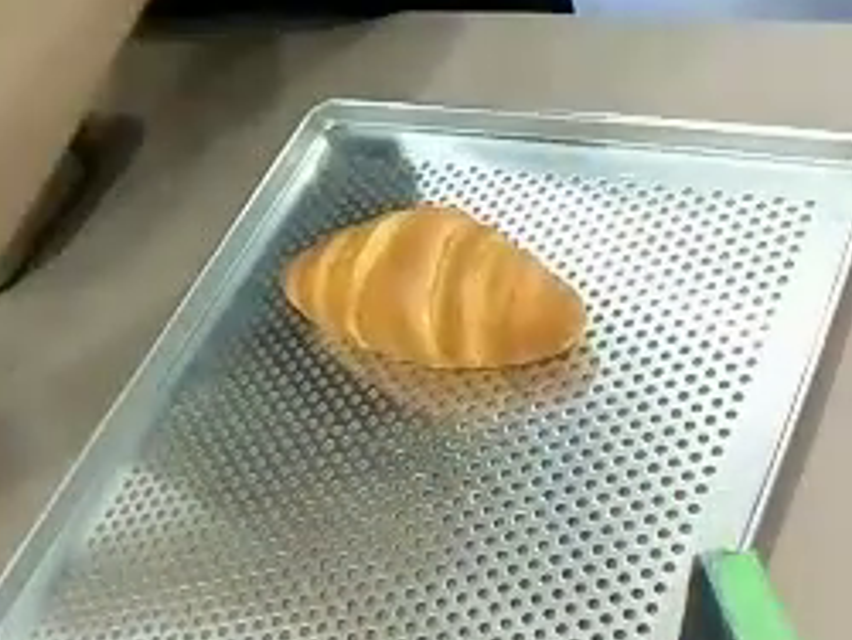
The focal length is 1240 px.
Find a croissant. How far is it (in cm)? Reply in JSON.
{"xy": [420, 284], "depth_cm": 49.0}
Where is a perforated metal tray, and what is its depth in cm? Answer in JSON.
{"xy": [339, 607], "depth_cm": 45.8}
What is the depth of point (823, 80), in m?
0.530
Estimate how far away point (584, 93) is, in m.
0.595
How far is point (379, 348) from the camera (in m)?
0.505
